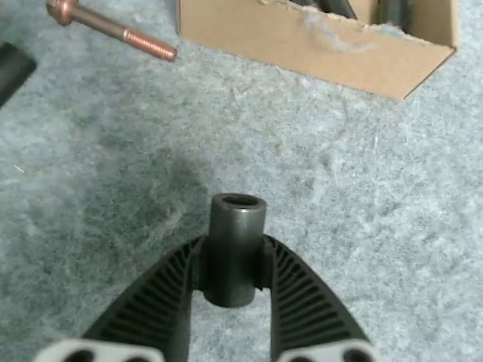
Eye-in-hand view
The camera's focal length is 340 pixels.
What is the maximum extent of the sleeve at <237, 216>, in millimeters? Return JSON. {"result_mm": 39}
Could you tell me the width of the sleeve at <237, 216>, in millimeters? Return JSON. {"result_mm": 22}
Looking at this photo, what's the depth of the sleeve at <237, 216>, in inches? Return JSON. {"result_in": 4.3}
